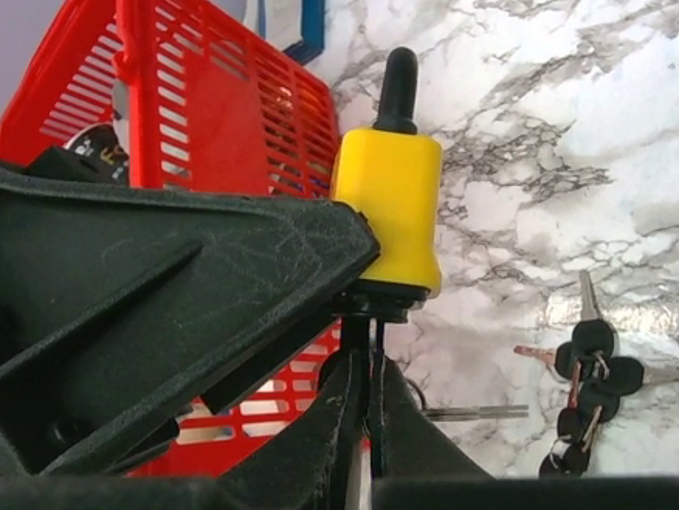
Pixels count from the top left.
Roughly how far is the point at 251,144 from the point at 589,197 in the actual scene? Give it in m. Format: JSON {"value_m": 0.271}
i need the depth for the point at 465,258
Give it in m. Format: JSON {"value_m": 0.488}
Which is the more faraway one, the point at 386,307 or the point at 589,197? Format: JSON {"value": "point at 589,197"}
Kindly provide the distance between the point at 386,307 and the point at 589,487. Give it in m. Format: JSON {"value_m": 0.105}
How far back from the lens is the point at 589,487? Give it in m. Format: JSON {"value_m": 0.032}
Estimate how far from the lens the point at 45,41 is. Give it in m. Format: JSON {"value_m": 0.605}
